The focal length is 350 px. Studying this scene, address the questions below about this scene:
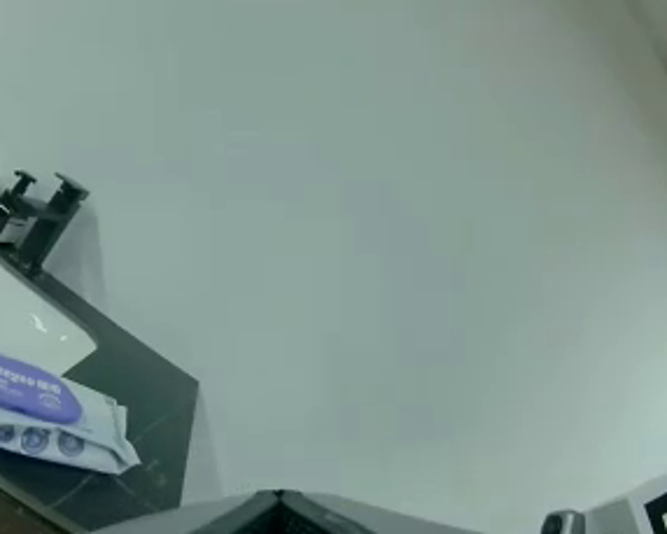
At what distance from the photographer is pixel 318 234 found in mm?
681

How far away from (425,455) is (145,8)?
1.151m

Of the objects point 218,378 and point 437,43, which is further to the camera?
point 437,43

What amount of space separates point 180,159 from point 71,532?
0.606m

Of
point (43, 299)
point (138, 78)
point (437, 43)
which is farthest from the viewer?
point (437, 43)

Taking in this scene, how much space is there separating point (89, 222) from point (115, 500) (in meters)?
0.524

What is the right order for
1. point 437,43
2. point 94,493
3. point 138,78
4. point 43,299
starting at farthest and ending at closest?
point 437,43, point 138,78, point 43,299, point 94,493

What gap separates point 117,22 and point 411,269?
781 millimetres

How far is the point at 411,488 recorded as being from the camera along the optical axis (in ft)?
2.463

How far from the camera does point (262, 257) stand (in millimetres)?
653

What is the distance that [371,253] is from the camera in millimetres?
708

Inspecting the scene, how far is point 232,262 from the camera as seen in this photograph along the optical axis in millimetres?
639

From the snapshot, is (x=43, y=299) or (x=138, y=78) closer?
(x=43, y=299)

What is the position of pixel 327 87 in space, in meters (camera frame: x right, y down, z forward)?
(-0.004, -0.358, 0.684)

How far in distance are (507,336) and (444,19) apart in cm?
74.0

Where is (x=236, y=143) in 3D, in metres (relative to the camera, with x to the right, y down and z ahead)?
(-0.175, -0.237, 0.641)

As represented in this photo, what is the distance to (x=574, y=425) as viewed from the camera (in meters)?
0.894

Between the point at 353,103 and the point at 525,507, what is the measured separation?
1.170 metres

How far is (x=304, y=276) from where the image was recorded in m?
0.674

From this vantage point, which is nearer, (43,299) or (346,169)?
(43,299)

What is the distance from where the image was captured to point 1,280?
1.404ft

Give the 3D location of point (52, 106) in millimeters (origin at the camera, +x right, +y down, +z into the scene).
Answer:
(-522, -338, 535)

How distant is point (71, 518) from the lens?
0.561ft
